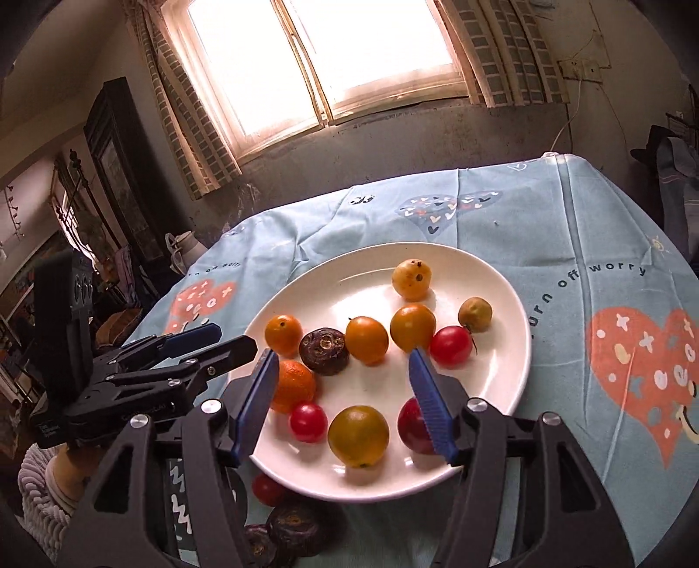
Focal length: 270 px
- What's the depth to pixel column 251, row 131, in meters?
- ~1.066m
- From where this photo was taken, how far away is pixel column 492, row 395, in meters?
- ~0.147m
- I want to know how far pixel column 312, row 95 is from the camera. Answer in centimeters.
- ~80.3cm
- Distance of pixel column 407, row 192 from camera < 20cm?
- No
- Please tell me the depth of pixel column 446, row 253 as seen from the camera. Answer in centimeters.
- ~25.4cm
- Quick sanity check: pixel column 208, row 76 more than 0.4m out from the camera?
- Yes
